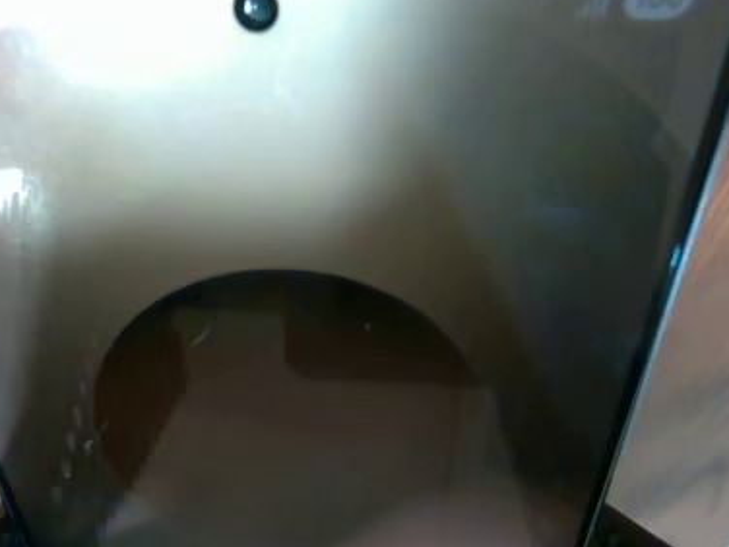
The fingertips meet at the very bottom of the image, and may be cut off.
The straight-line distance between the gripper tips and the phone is 5 centimetres.
